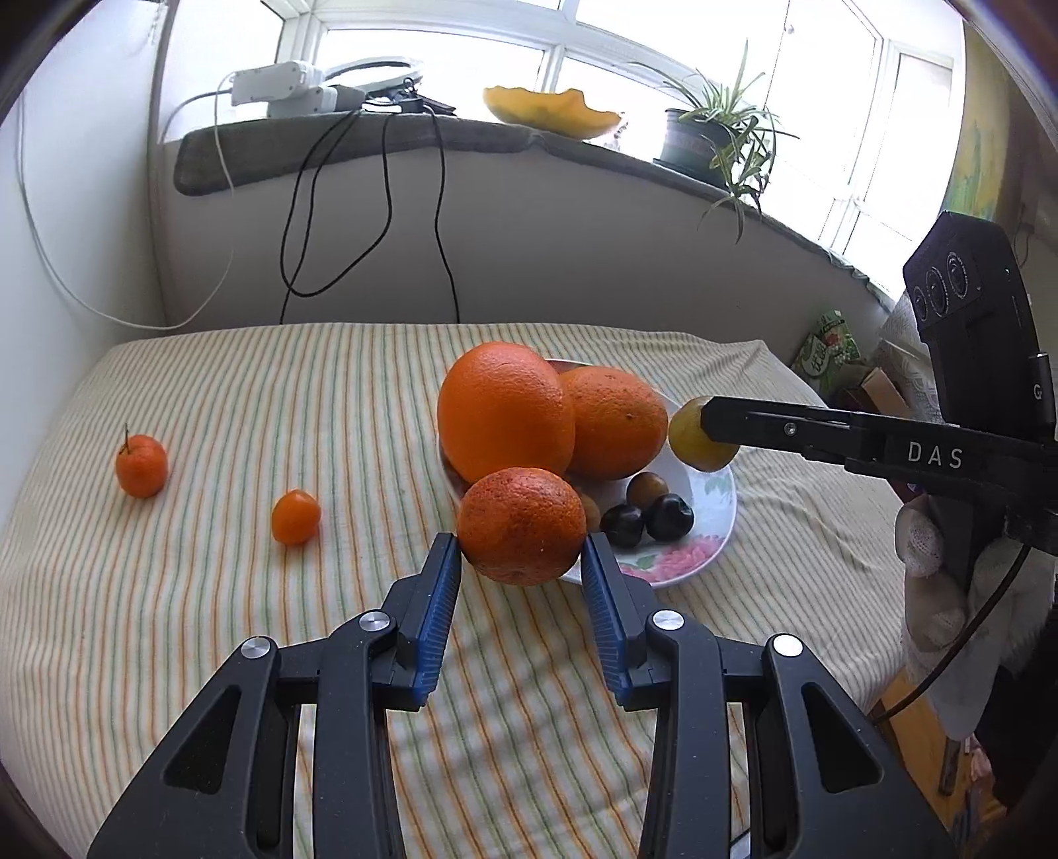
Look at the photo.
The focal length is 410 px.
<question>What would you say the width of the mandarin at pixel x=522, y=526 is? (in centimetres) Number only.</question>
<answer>3.8</answer>
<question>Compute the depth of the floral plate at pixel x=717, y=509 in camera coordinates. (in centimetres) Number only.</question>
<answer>21.3</answer>
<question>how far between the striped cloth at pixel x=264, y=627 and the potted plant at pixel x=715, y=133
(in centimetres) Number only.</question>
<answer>67.6</answer>
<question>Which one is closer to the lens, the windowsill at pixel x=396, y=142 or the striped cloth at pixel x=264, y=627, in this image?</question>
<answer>striped cloth</answer>
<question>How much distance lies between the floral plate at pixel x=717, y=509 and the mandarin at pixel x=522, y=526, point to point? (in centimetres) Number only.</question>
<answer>15.6</answer>
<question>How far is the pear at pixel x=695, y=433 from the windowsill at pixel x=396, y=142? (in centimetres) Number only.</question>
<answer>41.3</answer>
